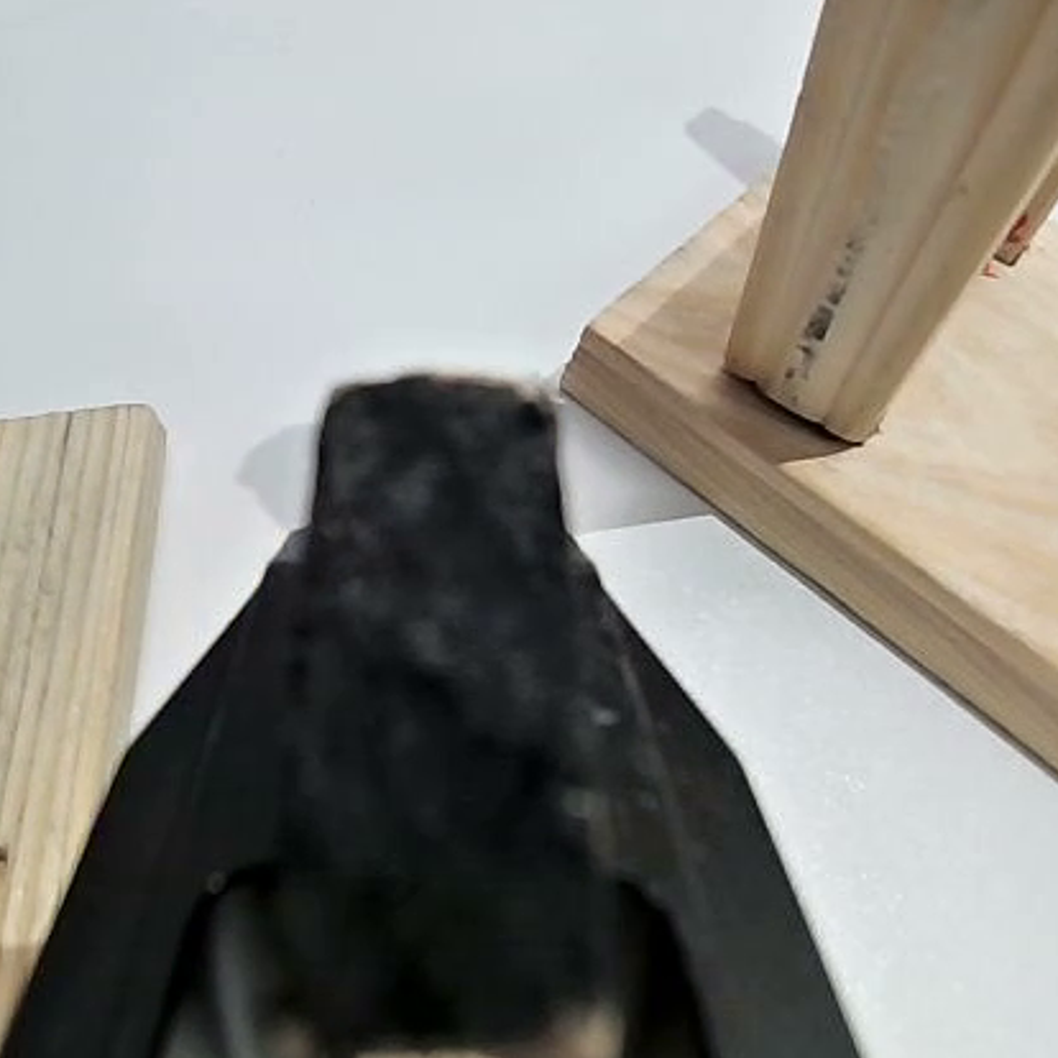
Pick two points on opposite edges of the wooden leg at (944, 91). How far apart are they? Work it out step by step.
True size ~ 3.8 cm
Endpoints: (823, 11), (1051, 162)
Size in pixels = sqrt((1051 - 823)**2 + (162 - 11)**2) = 273 px
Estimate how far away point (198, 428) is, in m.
0.199
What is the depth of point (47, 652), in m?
0.152
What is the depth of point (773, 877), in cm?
6.1
